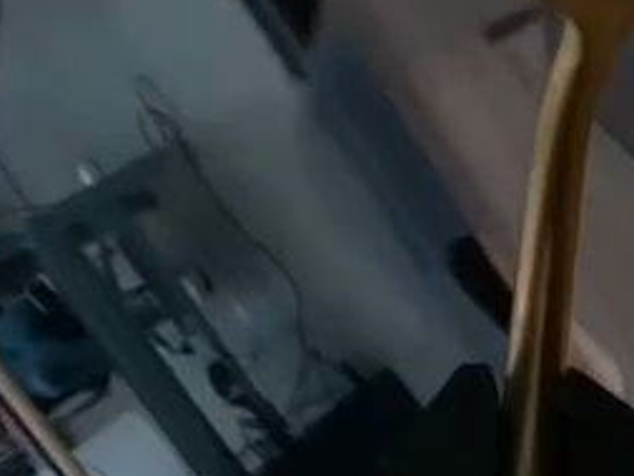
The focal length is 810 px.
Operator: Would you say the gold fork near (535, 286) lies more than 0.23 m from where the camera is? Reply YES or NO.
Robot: NO
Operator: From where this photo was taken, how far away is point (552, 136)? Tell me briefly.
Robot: Depth: 0.09 m.
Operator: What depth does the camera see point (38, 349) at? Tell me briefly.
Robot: About 2.67 m from the camera.
